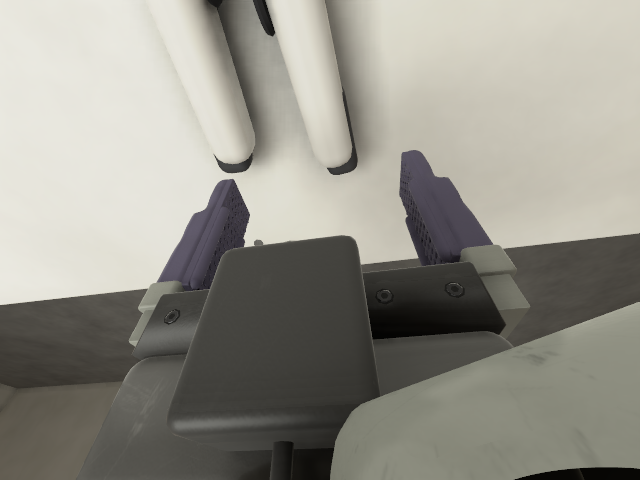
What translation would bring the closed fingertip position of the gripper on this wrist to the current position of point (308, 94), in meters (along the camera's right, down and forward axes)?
(-0.008, -0.085, 0.054)

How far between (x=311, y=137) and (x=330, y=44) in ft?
0.233

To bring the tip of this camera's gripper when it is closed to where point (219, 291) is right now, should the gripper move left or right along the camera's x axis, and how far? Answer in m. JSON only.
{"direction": "left", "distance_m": 0.019}

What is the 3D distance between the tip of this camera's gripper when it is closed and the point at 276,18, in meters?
0.127

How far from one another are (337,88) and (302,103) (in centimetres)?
3.1

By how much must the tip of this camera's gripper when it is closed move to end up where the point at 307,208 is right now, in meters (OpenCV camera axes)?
(-0.016, -0.011, 0.202)

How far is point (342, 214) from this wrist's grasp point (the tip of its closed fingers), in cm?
21.2

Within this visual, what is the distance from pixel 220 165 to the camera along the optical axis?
0.264m

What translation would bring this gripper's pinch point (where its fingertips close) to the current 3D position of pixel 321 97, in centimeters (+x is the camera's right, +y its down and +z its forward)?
(0.2, -8.3, 5.5)

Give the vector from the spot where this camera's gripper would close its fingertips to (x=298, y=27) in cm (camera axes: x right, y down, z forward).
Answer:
(-1.4, -11.4, 2.4)

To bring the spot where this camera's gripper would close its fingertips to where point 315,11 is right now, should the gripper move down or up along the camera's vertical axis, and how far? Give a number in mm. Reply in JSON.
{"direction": "up", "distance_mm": 122}

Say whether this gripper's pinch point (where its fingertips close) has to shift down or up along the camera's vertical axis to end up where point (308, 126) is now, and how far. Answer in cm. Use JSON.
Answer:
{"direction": "up", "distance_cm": 7.0}

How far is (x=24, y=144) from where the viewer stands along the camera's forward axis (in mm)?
289

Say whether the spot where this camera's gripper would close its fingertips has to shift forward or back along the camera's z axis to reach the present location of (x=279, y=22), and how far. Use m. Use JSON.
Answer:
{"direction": "forward", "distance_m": 0.025}

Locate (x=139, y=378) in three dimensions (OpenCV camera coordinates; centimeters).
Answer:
(-4.4, 3.4, 6.3)

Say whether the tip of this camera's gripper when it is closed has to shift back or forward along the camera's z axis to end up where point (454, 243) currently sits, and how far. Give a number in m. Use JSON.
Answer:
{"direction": "back", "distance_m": 0.065}

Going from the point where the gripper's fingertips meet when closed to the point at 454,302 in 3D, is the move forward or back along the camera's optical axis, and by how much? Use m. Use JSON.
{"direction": "back", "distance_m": 0.091}

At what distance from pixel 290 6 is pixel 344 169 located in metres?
0.134

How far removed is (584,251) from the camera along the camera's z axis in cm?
153.9

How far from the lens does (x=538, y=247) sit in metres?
1.511
